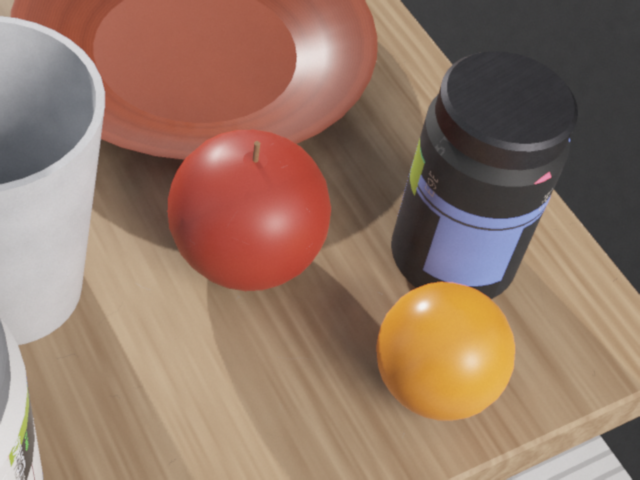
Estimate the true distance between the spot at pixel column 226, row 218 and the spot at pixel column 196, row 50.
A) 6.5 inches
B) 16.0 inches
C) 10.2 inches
A
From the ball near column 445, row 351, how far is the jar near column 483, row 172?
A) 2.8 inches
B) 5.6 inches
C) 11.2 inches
A
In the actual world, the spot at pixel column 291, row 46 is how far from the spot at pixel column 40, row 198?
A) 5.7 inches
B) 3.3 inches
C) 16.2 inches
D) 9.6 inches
D
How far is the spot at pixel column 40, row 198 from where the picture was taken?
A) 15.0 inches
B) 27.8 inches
A
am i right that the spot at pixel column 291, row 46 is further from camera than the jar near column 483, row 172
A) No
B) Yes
B
